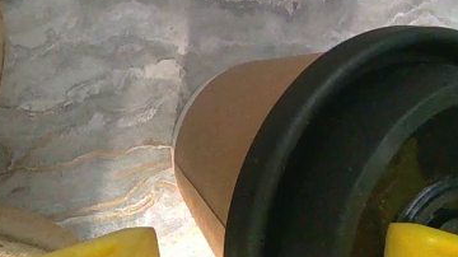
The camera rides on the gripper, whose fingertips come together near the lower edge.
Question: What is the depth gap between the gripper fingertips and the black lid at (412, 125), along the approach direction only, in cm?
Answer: Roughly 0.7 centimeters.

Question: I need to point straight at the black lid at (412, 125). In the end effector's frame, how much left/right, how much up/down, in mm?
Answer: You'd move 25 millimeters right and 24 millimeters up.

